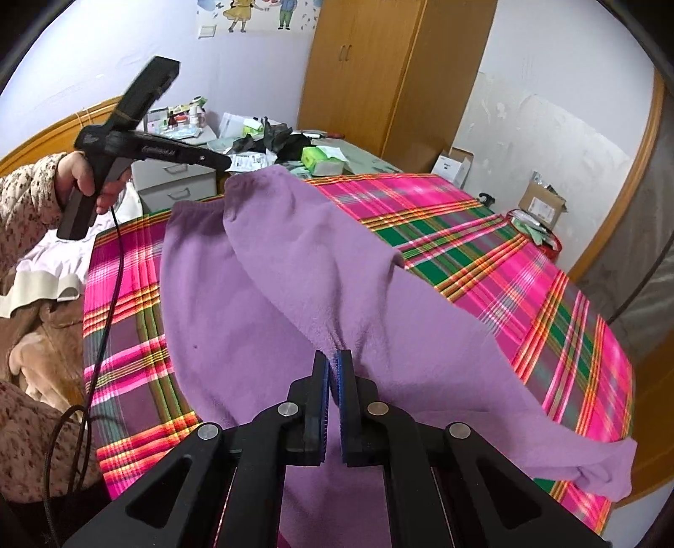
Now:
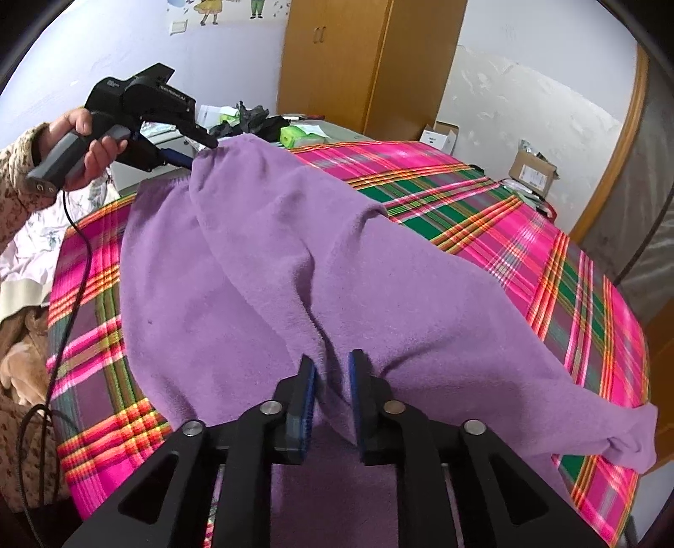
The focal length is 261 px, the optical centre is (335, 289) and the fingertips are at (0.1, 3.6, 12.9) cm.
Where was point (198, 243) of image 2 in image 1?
[236, 274]
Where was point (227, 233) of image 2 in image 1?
[264, 267]
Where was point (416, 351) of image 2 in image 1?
[420, 386]
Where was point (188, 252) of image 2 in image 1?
[227, 281]
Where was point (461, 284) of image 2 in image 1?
[456, 335]
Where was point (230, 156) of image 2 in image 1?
[260, 189]
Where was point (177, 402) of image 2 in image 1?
[226, 418]
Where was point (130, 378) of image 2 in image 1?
[177, 393]
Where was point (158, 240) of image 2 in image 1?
[196, 266]
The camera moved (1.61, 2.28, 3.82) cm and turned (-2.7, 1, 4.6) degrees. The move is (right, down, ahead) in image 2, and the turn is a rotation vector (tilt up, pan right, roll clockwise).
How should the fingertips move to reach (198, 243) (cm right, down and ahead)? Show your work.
Same point in image 1: (236, 274)
Lens distortion: too large to triangulate
Depth: about 19.7 cm
Right of the camera: about -11.7 cm
Down from the camera: about -3.9 cm
Offset = (right, down, depth) - fingertips = (-11.7, -3.9, 19.7) - (0.1, 3.6, 12.9) = (-11.8, -7.5, 6.8) cm
Is that point where the fingertips would close? no
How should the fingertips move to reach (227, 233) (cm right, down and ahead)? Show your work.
Same point in image 1: (264, 267)
Lens distortion: too large to triangulate
Depth: about 19.4 cm
Right of the camera: about -8.7 cm
Down from the camera: about -4.5 cm
Offset = (right, down, depth) - fingertips = (-8.7, -4.5, 19.4) - (0.1, 3.6, 12.9) = (-8.8, -8.1, 6.5) cm
Is that point where the fingertips would close? no
